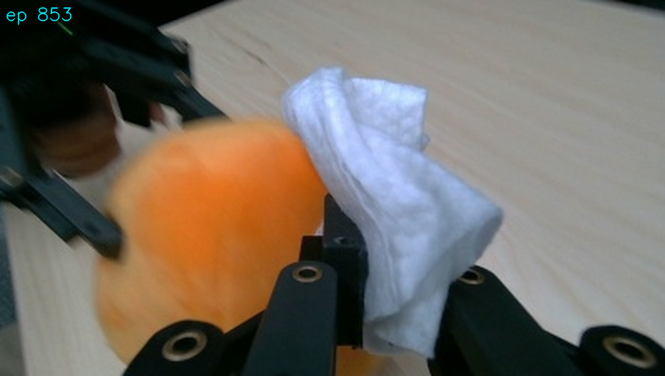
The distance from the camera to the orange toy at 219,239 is 11.5 centimeters.
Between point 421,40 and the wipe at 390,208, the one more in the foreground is the wipe at 390,208.
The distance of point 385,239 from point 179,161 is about 7.3 centimeters.
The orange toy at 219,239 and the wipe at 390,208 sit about 6.5 centimeters from each other.
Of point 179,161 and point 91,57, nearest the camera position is point 179,161.
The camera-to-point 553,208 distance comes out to 22.7 centimeters.
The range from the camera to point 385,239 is 7.1 centimeters.
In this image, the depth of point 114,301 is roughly 12.7 centimeters.
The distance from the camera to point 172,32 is 47.6 centimeters.
